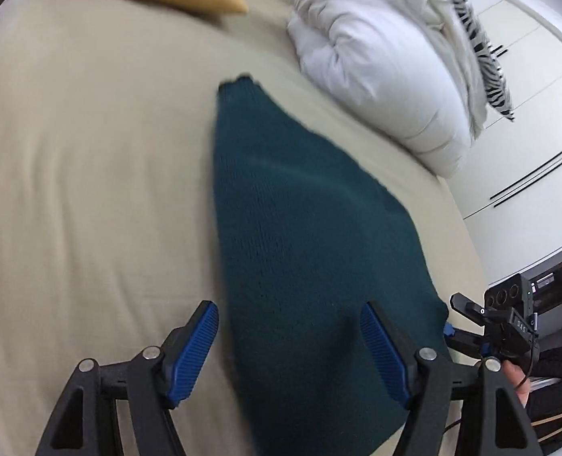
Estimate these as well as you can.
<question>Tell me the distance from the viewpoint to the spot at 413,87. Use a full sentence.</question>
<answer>Measured from the camera, the spot at 413,87 is 33.6 cm away.</answer>
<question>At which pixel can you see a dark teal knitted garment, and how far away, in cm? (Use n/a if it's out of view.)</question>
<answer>308,221, 16.1 cm</answer>
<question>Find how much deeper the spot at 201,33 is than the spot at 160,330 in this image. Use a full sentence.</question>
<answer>Compared with the spot at 160,330, the spot at 201,33 is farther from the lens by 15.4 cm.</answer>
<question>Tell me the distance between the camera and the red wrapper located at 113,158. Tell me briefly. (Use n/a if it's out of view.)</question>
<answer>n/a</answer>
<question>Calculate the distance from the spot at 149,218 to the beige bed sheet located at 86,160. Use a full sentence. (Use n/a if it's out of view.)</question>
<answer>The spot at 149,218 and the beige bed sheet located at 86,160 sit about 5.4 cm from each other.</answer>
